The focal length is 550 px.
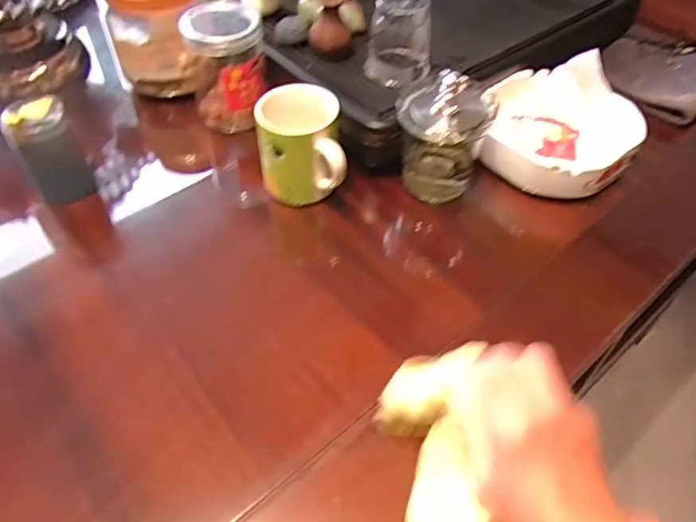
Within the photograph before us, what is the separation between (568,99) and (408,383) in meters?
0.40

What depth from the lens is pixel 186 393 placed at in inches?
16.88

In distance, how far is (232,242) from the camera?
538mm

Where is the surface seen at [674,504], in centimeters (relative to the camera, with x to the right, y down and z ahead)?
(51.0, 38.1, 86.5)

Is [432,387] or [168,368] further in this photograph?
[168,368]

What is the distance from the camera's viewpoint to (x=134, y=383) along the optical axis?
0.43 meters

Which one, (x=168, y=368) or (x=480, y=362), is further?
(x=168, y=368)

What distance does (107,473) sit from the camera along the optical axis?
1.262ft

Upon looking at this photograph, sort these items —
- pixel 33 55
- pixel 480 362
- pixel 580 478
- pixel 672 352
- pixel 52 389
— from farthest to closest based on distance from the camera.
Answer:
pixel 672 352 → pixel 33 55 → pixel 52 389 → pixel 480 362 → pixel 580 478

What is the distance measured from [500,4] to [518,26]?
0.190ft

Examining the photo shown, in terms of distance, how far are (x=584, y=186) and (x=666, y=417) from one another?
0.62 meters

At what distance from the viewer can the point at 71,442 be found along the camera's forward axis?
39.5 cm

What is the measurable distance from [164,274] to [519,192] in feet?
1.20

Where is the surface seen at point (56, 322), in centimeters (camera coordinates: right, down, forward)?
(-24.3, 5.2, 46.4)

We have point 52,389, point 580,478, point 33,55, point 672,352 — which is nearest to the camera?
point 580,478

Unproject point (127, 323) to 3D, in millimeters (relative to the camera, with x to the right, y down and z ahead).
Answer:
(-186, 53, 467)

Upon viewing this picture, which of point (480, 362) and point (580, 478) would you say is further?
point (480, 362)

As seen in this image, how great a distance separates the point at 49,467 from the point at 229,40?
1.378ft

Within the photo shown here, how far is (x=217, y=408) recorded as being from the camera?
420mm

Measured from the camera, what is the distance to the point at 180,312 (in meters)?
0.48

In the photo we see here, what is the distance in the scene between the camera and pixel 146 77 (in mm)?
631

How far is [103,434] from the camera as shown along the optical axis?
0.40 metres

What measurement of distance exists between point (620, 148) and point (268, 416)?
16.85 inches
